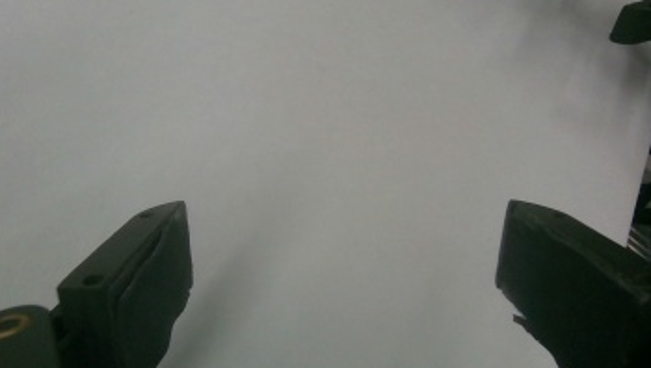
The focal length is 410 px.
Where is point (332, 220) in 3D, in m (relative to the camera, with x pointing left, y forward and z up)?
(-0.003, 0.175, -0.016)

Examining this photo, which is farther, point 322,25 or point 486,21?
point 486,21

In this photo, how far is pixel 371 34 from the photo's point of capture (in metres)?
0.24

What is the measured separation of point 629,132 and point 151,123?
1.015ft

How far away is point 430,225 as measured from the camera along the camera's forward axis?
0.631 ft

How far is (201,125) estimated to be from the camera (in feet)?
0.57

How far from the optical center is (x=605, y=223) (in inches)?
9.41

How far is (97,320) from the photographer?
0.203 feet

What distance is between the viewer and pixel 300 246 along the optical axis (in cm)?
16.4

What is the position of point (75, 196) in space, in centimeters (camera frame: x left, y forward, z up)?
(9.1, 14.1, -0.4)

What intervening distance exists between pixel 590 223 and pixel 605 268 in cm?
19.3

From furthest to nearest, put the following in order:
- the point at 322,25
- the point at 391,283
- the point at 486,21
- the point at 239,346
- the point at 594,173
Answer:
the point at 486,21 → the point at 594,173 → the point at 322,25 → the point at 391,283 → the point at 239,346

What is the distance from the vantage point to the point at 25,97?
0.15 m

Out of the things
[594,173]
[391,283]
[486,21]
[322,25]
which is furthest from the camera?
[486,21]

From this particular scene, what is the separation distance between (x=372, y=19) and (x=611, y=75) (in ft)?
0.66

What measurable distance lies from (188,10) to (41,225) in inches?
4.88

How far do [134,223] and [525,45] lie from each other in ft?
0.97

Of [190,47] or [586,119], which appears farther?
[586,119]

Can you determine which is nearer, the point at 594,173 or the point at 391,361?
the point at 391,361

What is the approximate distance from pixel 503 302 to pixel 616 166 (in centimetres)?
14.7

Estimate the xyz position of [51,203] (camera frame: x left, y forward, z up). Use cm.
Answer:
(9.7, 13.7, -0.7)

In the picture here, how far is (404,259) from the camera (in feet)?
0.59

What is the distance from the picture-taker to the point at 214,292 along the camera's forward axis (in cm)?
14.3
